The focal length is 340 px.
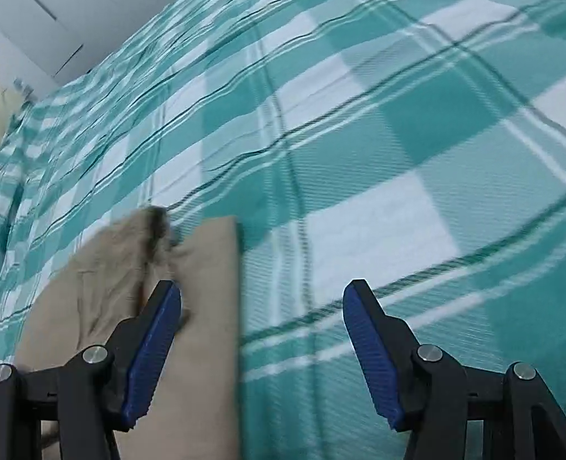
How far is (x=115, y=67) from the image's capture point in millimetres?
1076

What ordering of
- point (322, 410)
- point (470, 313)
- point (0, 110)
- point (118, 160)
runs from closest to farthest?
point (470, 313)
point (322, 410)
point (118, 160)
point (0, 110)

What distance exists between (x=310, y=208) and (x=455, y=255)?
0.11 m

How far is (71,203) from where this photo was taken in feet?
1.78

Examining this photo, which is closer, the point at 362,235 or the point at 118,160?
the point at 362,235

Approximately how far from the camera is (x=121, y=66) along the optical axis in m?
1.01

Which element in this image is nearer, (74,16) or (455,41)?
(455,41)

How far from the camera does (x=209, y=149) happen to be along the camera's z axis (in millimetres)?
348

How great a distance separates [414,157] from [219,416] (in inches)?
7.55

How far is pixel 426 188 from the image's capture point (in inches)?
7.27

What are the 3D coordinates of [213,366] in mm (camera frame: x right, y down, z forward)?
(-40, 82, 190)

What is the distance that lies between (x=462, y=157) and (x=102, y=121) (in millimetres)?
811

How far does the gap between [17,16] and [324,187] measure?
263.7cm

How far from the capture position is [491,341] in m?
0.12

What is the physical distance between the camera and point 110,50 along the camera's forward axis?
1879 mm

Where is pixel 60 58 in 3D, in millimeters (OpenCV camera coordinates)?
(-1570, -1191, 1814)

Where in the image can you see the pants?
[108, 282]

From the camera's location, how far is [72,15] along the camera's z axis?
1.61m

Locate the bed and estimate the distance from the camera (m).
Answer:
(420, 96), 0.224 m
